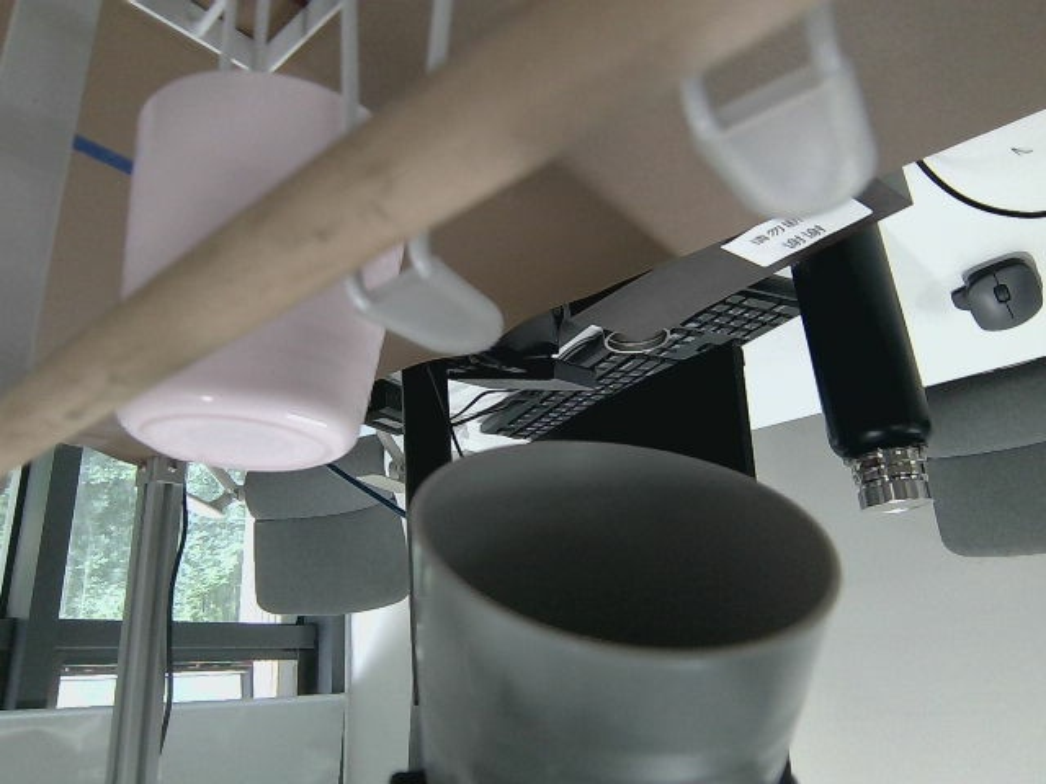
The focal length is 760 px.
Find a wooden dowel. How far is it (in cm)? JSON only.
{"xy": [375, 214], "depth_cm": 8.1}
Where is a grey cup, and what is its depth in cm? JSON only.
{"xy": [620, 603], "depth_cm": 15.5}
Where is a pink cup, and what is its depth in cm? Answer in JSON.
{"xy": [221, 164], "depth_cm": 17.4}
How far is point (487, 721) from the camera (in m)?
0.108
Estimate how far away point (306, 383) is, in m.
0.170
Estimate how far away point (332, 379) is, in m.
0.175
